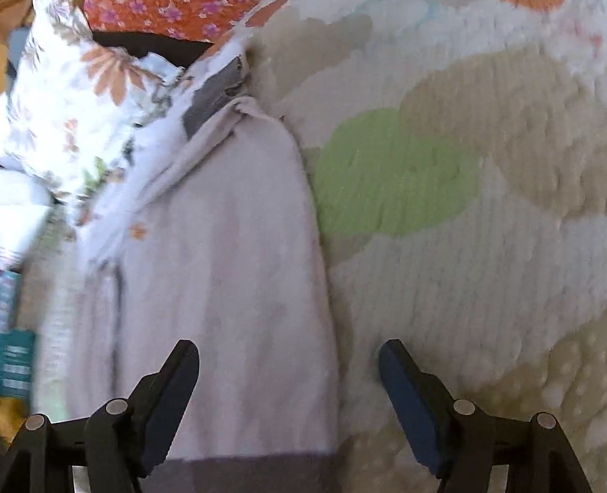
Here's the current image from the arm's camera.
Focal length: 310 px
Operator: How much more remote from the camera is the point at x=23, y=267 than the point at x=520, y=242 in centimeters? Digits only.
Robot: 55.3
Operator: Of the point at x=86, y=400 and the point at x=390, y=253, which lies nearer to the camera?
Robot: point at x=390, y=253
Operator: How far into the scene is the point at x=351, y=273, counting from the camera in centimeters? Digits only.
Robot: 13.7
Operator: Relative to the camera, is the point at x=120, y=49 farther off than the point at x=302, y=309?
Robot: yes
Operator: I'd like to know the distance between the point at x=351, y=273 and the point at x=520, y=242. (Unit: centimeters) Digits only.
Robot: 7.5
